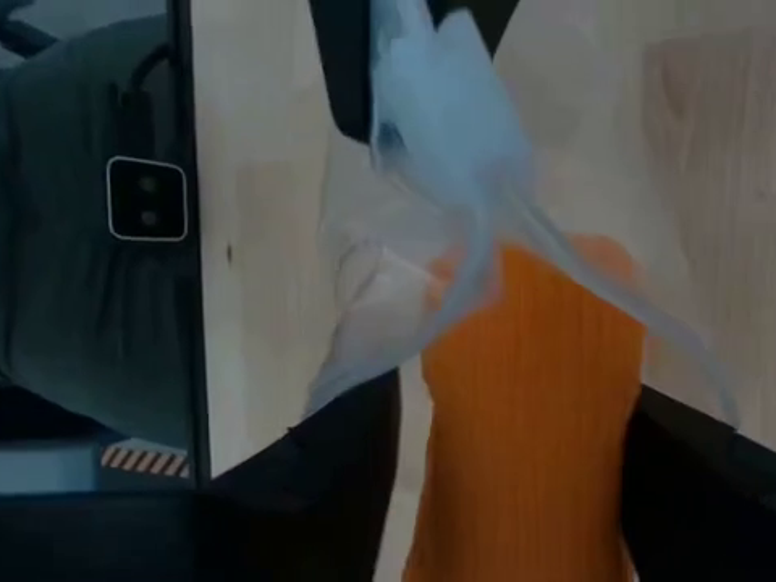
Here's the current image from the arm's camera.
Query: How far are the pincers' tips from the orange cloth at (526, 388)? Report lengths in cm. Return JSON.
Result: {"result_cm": 2.7}
